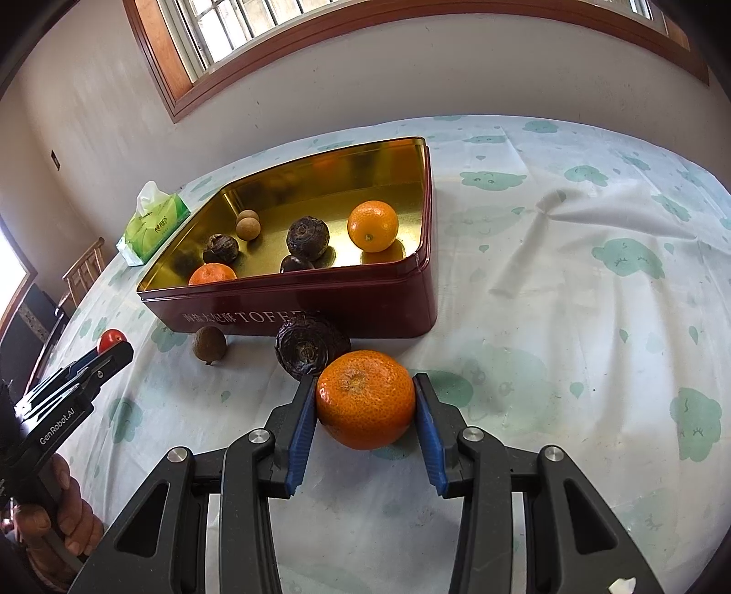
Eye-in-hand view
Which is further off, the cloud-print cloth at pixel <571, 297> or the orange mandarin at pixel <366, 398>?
the cloud-print cloth

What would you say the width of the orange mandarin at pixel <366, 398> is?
3.7cm

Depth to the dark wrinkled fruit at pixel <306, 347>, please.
13.1cm

